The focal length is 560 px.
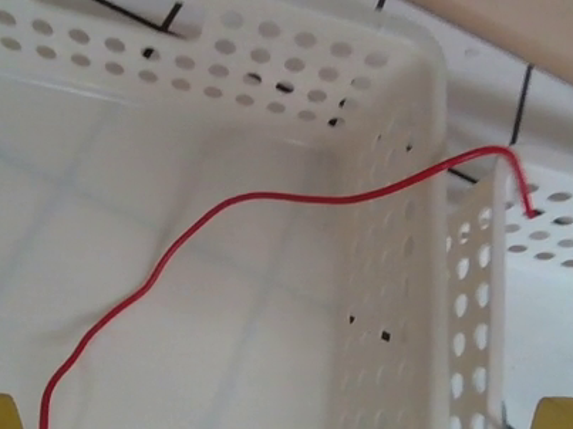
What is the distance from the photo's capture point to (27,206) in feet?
0.763

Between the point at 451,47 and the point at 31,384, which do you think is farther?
the point at 451,47

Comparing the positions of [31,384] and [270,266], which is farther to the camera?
[270,266]

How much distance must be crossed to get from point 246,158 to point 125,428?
0.424ft

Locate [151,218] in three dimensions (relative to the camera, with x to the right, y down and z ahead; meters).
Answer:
(-0.059, 0.002, 0.245)

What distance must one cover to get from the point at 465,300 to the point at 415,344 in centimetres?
2.5

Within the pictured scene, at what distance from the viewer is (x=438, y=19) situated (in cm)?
34.6

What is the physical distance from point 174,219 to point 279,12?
3.85 inches

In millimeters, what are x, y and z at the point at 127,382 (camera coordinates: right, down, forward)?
(-63, 66, 218)

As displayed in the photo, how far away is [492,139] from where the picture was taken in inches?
12.57

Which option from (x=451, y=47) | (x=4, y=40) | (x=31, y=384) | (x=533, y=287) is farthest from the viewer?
(x=451, y=47)

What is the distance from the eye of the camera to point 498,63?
0.344 meters

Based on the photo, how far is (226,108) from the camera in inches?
10.50

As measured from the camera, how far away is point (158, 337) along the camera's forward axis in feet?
0.746

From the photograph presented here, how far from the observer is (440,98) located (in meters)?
0.213

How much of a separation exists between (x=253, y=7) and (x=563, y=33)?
0.693ft

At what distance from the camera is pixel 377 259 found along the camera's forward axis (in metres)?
0.228
